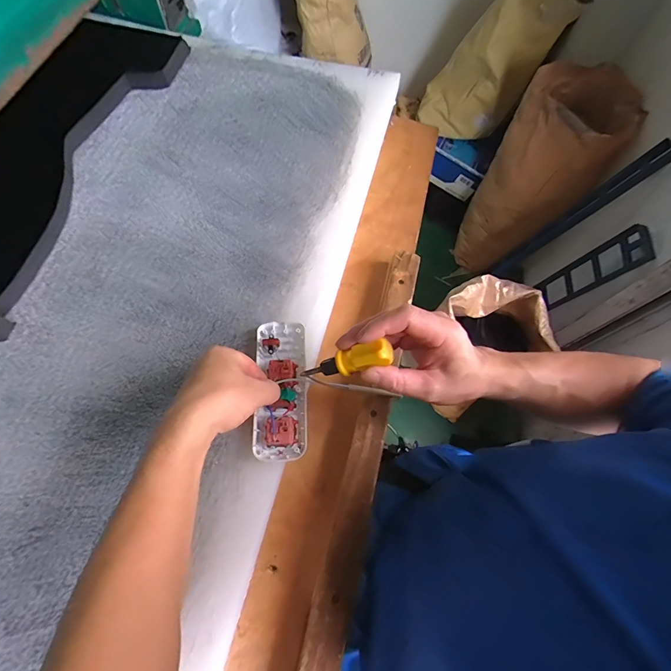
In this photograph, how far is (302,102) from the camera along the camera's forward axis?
601 mm

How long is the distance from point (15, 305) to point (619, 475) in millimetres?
649

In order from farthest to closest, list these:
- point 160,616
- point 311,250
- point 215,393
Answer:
1. point 311,250
2. point 215,393
3. point 160,616

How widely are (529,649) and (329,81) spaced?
758 millimetres

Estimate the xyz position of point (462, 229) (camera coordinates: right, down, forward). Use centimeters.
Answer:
(61.1, -50.5, 169.0)

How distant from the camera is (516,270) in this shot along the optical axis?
1668 mm

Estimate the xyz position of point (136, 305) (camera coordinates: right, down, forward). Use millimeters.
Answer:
(-261, -38, 459)

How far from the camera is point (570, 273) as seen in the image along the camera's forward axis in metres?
1.196

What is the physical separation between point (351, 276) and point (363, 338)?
26.6 cm

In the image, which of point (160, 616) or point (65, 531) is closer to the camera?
point (160, 616)

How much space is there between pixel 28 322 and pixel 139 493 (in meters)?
0.355

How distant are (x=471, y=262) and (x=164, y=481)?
1774 mm

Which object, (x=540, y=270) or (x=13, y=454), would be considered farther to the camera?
(x=540, y=270)

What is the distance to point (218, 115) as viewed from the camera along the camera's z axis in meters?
0.594

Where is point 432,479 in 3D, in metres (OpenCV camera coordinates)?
(0.127, 0.187, 0.455)

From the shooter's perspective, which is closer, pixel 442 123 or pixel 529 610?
pixel 529 610

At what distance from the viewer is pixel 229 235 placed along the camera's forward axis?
0.504 m

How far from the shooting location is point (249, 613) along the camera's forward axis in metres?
0.374

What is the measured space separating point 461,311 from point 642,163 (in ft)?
2.286

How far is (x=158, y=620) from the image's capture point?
206mm

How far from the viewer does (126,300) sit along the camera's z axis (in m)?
0.461

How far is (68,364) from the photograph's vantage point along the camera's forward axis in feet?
1.399

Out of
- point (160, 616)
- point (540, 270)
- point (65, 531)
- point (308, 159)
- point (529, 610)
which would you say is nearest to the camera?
point (529, 610)
